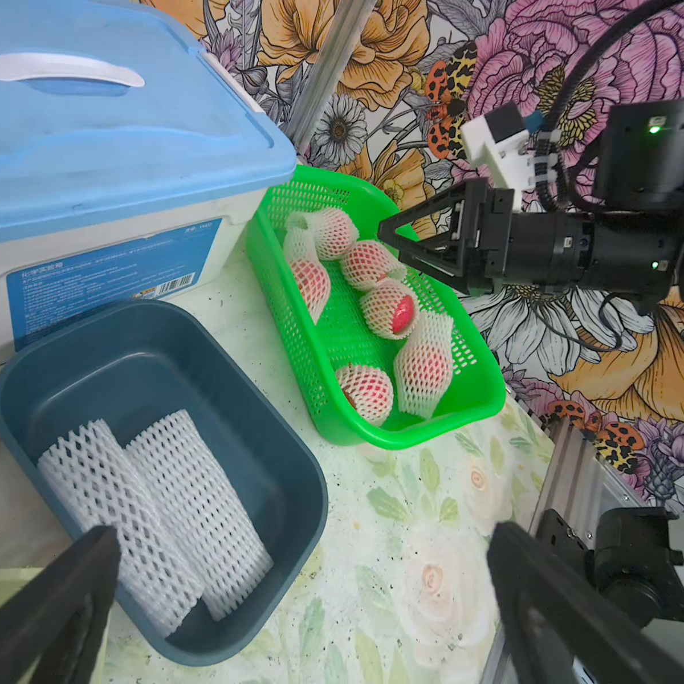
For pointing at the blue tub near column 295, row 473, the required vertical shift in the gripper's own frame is down.
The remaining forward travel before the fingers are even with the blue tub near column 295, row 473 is 18.9 cm.
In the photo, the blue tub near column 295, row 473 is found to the left of the gripper.
